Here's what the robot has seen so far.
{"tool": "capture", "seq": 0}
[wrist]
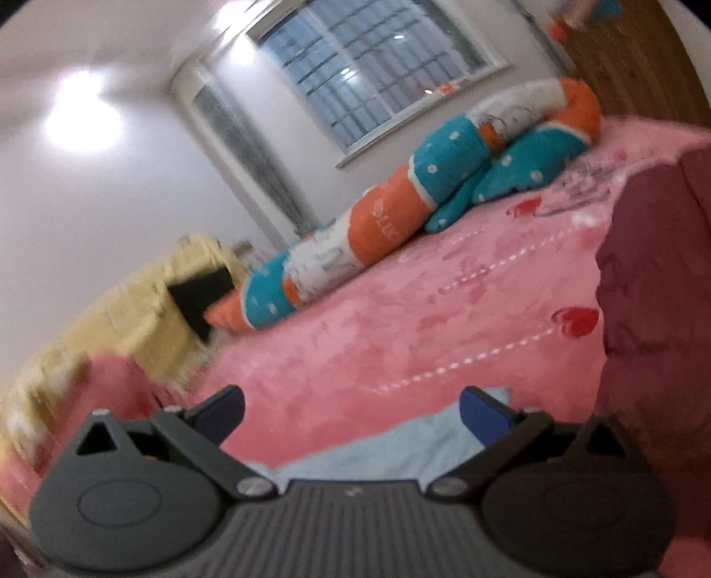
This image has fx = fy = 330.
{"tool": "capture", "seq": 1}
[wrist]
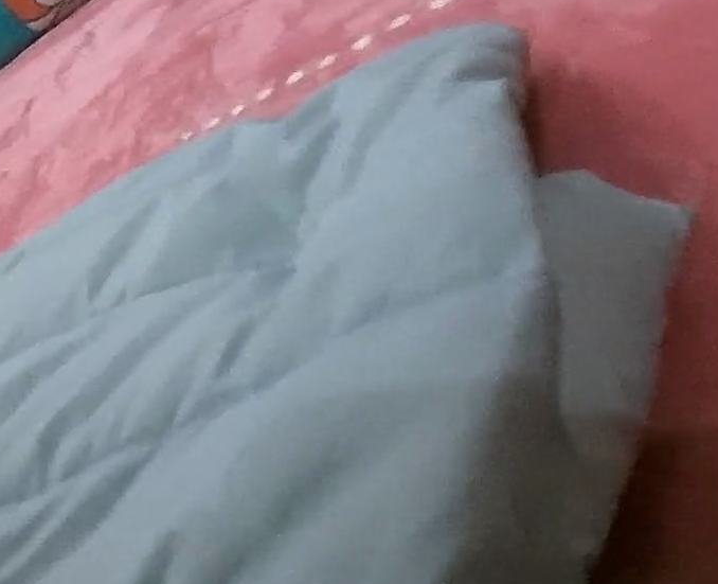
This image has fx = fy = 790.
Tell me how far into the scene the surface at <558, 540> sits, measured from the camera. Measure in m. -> 0.09
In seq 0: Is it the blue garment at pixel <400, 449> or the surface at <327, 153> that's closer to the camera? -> blue garment at pixel <400, 449>
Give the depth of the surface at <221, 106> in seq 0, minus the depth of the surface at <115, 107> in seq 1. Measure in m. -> 1.58
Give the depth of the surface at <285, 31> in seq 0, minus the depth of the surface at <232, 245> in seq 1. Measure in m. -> 1.76
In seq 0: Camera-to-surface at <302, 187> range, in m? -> 2.42
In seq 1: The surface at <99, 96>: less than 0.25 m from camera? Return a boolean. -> False
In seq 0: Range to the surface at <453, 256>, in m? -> 0.60
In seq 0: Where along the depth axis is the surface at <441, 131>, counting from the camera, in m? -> 0.74
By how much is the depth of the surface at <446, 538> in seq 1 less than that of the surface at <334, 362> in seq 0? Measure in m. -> 0.51
